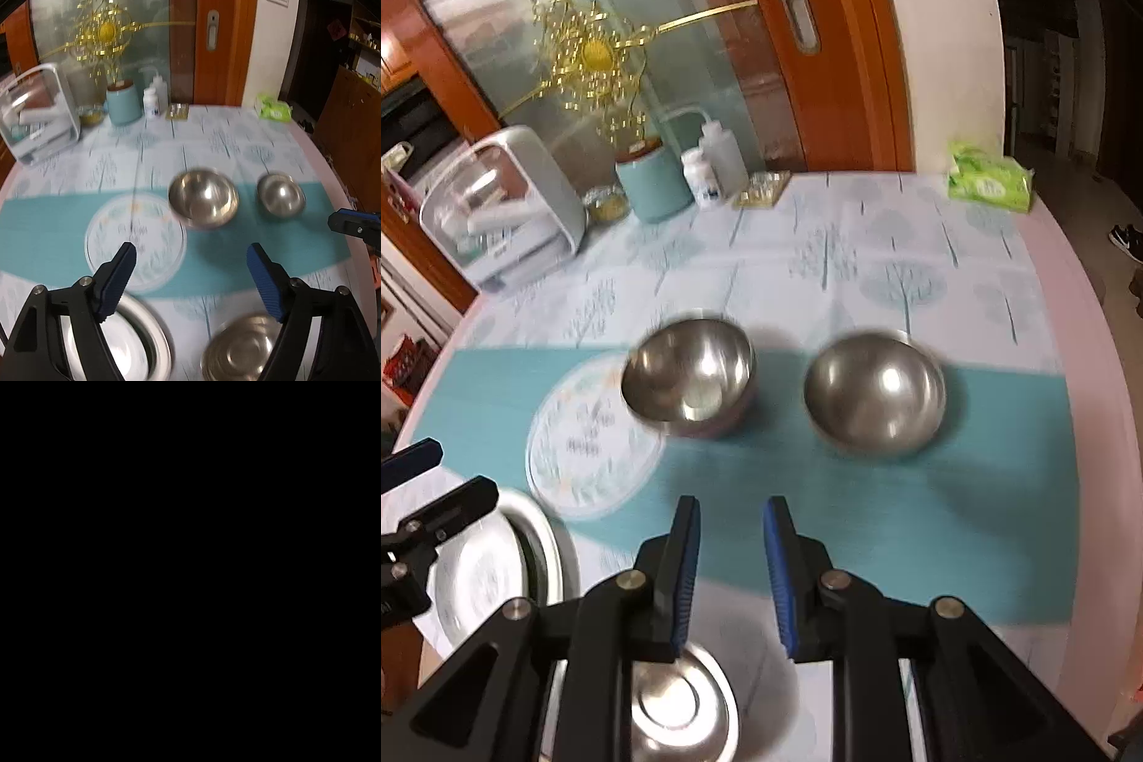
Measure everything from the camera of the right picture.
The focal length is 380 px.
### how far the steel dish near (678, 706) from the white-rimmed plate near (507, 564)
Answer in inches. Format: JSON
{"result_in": 9.2}

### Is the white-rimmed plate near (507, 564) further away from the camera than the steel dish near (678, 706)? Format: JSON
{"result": true}

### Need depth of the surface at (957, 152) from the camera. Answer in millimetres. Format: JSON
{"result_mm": 445}

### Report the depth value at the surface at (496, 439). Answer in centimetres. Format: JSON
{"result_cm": 42.4}

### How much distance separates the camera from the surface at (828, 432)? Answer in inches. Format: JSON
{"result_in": 10.6}

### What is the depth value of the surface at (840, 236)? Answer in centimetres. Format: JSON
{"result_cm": 46.8}

